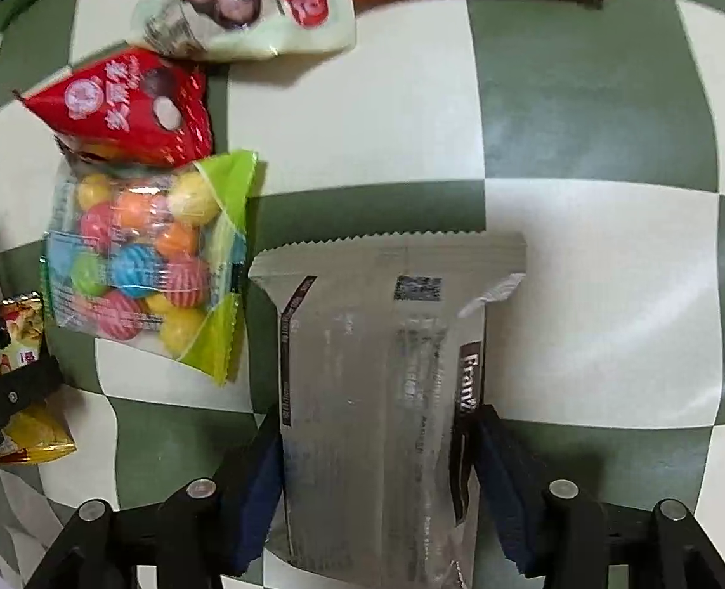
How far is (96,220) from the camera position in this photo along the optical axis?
136 mm

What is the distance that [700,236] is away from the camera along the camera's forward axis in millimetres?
97

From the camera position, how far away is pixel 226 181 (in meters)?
0.129

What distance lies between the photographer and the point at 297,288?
0.109 meters

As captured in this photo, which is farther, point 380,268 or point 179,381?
point 179,381

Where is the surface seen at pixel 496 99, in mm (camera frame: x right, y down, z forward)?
(41, -62, 108)

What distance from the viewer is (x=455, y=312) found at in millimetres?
93

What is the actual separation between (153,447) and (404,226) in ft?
0.484

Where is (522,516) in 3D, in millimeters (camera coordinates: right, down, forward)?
(32, 44, 65)

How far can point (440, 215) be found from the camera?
0.391 ft

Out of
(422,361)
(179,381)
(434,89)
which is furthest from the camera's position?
(179,381)

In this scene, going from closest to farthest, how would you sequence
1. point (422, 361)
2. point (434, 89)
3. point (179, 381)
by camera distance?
point (422, 361)
point (434, 89)
point (179, 381)

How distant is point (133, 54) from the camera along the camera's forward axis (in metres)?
0.114

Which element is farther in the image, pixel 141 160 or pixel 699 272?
pixel 141 160

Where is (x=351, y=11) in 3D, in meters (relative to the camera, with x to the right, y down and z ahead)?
(-0.005, -0.101, 0.113)

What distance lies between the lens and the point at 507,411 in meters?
0.116

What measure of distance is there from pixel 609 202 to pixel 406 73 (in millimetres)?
77

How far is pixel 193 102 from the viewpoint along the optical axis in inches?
5.18

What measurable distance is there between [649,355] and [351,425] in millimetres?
99

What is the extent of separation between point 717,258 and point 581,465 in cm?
8.9

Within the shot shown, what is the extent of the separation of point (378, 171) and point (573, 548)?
0.371ft

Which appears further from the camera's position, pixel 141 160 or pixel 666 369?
pixel 141 160

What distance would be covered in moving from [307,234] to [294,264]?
0.016 metres
